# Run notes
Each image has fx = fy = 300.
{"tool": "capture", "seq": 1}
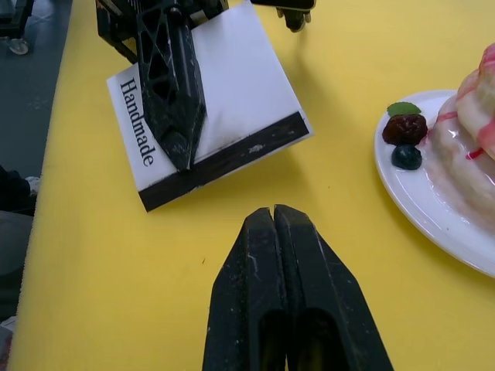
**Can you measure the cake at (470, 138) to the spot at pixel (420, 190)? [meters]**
0.033 meters.

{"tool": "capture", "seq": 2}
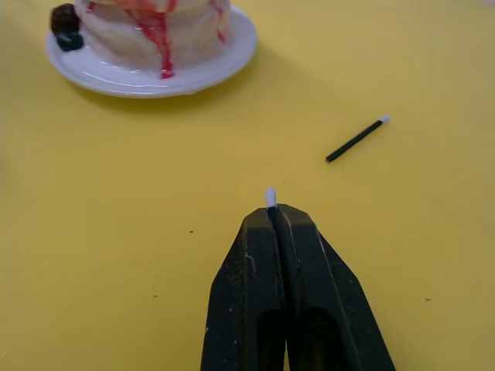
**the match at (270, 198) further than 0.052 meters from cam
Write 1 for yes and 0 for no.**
1

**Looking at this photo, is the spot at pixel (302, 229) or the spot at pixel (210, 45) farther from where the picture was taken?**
The spot at pixel (210, 45).

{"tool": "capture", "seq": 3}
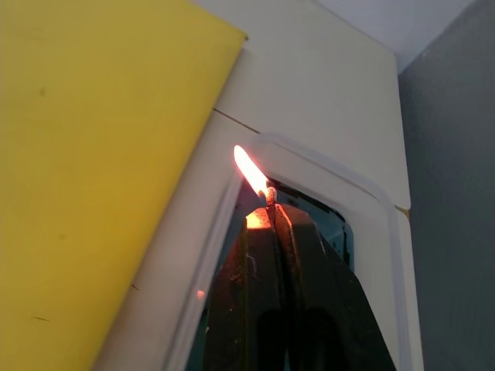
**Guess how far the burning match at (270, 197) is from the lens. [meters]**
0.102 meters.

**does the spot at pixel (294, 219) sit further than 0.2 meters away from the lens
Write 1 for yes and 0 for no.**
0

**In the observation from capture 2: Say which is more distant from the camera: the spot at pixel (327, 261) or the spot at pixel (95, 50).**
The spot at pixel (95, 50).

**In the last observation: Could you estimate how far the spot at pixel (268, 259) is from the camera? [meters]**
0.069 meters.

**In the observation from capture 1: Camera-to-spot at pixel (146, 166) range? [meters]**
0.152 meters.

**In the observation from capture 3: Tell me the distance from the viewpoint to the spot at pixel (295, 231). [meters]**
0.076 meters.

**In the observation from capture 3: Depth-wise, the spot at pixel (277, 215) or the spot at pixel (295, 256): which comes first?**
The spot at pixel (295, 256).

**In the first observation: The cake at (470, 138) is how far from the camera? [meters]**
0.148 meters.

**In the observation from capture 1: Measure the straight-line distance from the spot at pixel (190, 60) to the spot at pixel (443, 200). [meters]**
0.148 meters.

